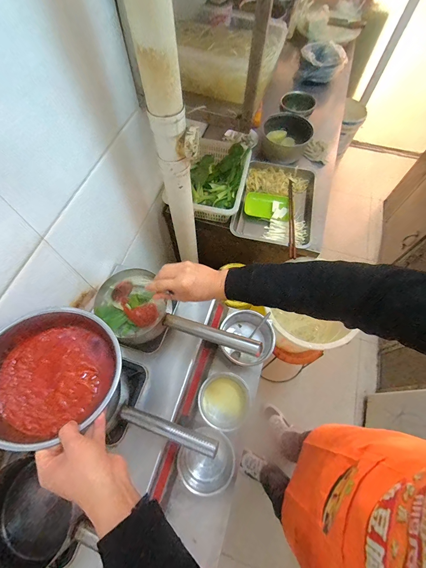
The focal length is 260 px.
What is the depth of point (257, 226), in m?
0.972
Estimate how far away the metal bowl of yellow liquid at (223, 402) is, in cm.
69.7
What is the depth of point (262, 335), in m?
0.730
